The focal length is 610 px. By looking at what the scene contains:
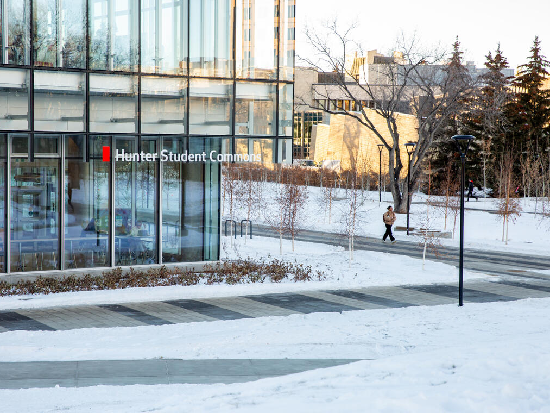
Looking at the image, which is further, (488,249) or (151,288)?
(488,249)

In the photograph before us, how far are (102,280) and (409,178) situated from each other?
25328 mm

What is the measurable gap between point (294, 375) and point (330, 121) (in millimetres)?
66727

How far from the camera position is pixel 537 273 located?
21.1 m

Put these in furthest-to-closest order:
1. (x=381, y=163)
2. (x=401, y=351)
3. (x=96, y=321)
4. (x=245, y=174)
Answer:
(x=381, y=163) → (x=245, y=174) → (x=96, y=321) → (x=401, y=351)

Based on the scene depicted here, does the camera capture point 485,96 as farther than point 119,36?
Yes

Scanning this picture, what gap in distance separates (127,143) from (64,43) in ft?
9.82

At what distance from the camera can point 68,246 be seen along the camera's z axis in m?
16.2

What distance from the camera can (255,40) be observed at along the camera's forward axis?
1788cm

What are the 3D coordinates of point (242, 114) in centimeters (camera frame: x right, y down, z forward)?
(-94, -264, 1763)

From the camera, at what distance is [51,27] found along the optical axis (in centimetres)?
1535

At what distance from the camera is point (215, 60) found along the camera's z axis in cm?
1731

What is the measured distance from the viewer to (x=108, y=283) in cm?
1553

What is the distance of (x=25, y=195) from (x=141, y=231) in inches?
127

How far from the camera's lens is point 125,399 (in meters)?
7.85

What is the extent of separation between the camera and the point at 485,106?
4496 centimetres

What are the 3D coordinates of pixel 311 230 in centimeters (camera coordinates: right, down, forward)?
(210, 137, 3563)

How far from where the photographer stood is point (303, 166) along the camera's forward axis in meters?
70.9

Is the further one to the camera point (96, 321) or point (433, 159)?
point (433, 159)

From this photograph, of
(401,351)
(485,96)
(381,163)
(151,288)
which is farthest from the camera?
(381,163)

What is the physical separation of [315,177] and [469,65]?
24.1 m

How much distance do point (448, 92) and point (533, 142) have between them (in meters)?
20.7

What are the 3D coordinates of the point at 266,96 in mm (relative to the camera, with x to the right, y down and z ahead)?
(-239, -3210, 17952)
